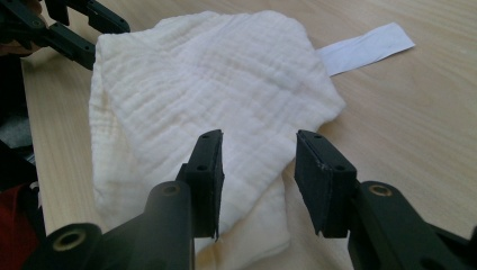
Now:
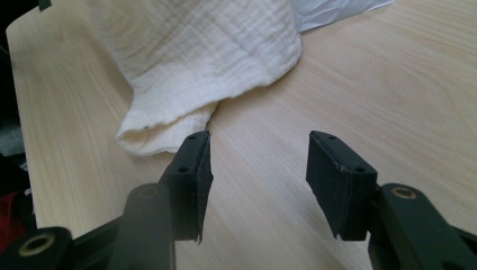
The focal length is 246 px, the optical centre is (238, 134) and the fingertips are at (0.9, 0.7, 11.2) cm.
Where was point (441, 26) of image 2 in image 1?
[476, 23]
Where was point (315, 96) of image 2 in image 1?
[337, 95]
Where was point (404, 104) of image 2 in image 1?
[435, 106]
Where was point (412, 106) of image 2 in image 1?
[444, 108]
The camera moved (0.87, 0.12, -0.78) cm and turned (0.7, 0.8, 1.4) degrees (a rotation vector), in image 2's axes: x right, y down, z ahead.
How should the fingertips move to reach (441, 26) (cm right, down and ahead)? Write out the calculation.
In image 1: (476, 23)
Lens distortion: small
Without the rotation = (476, 23) rotated by (-0.7, -0.8, -1.4) degrees = (465, 22)
Parallax in x = 465 - 441 = 24 px
Pixels from centre = 465 - 238 = 227 px
Depth = (focal length * move right - pixels from centre * move ahead) / parallax = (246 * 0.87 - 227 * (-0.78)) / 24 = (214.02 - (-177.06)) / 24 = 391.08 / 24 = 16.3 cm
Right of the camera: about 13.6 cm
Down from the camera: about -7.3 cm
Offset = (right, down, depth) - fingertips = (13.6, -7.3, 16.3) - (0.9, 0.7, 11.2) = (12.7, -8.0, 5.1) cm
Is that point where the fingertips would close? no
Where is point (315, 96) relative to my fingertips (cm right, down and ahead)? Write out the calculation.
In image 1: (337, 95)
Lens distortion: small
Without the rotation = (337, 95) rotated by (-0.7, -0.8, -1.4) degrees = (332, 96)
Parallax in x = 332 - 315 = 17 px
Pixels from centre = 332 - 238 = 94 px
Depth = (focal length * move right - pixels from centre * move ahead) / parallax = (246 * 0.87 - 94 * (-0.78)) / 17 = (214.02 - (-73.32)) / 17 = 287.34 / 17 = 16.9 cm
Right of the camera = (x - centre x) * depth / focal length = (315 - 238) * 16.9 / 246 = 5.3 cm
Down from the camera = (y - centre y) * depth / focal length = (96 - 134) * 16.9 / 246 = -2.6 cm
Offset = (right, down, depth) - fingertips = (5.3, -2.6, 16.9) - (0.9, 0.7, 11.2) = (4.4, -3.3, 5.7) cm
Is that point where the fingertips would close? no
